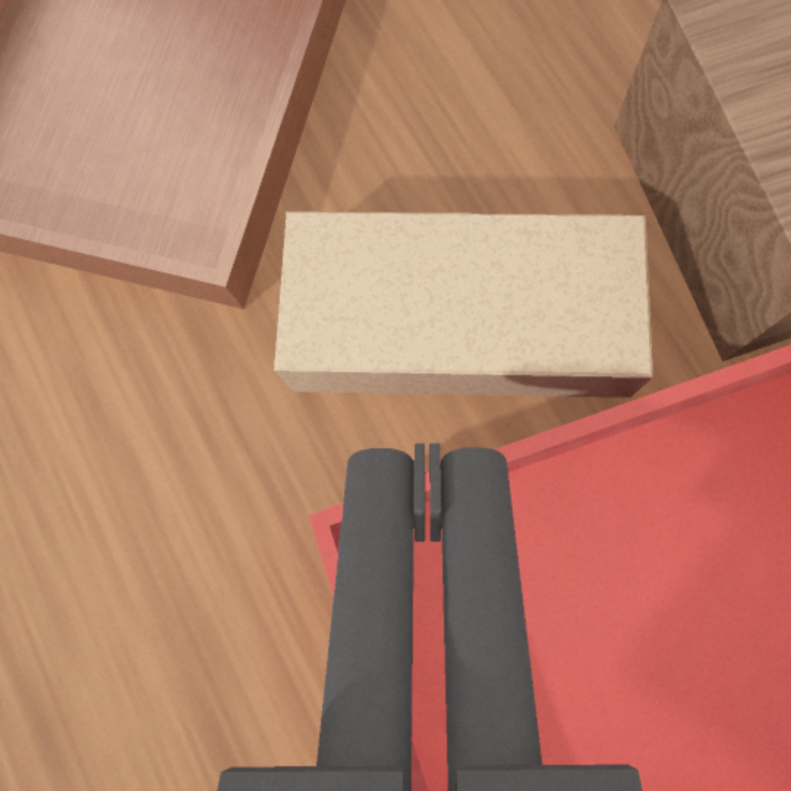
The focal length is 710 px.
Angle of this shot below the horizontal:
76 deg
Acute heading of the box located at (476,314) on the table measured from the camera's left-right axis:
2 deg
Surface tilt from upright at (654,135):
0 deg
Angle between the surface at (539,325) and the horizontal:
0 deg
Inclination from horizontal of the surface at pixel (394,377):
88 deg
